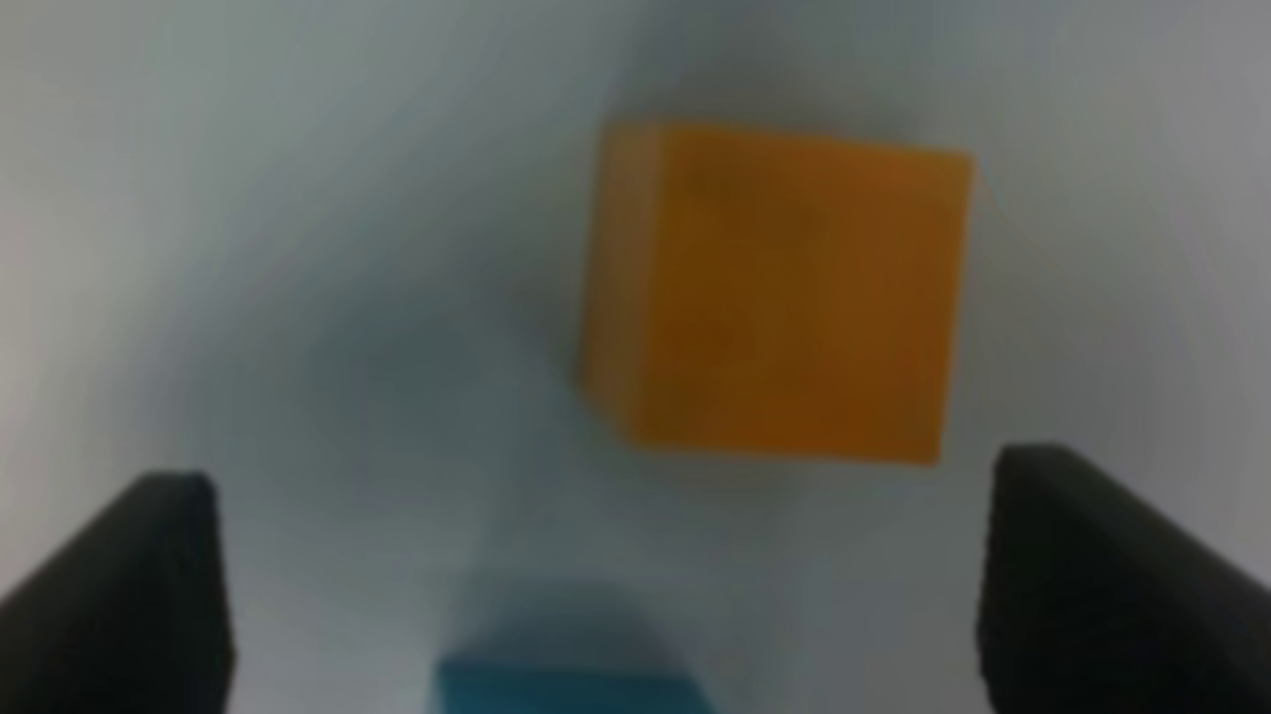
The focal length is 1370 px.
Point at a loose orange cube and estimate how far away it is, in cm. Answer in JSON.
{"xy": [779, 291], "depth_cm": 15.8}
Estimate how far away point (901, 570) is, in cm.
20.5
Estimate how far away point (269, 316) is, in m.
0.19
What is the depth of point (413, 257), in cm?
19.3
